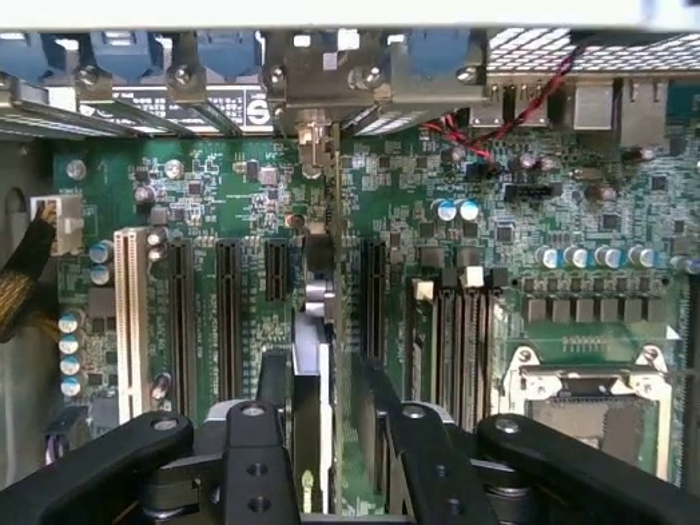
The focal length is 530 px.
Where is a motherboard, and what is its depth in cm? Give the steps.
Location: (516, 283)
Edges: (60, 342), (689, 283)
Apparent size = √((689 - 60)² + (342 - 283)²) = 632 px
Physical size ≈ 27.2 cm
Distance from the camera = focal length × physical size / apparent size = 530 × 27.2 / 632 = 22.8 cm
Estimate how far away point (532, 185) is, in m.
0.22
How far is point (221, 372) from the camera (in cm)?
22.7
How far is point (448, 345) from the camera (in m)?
0.23
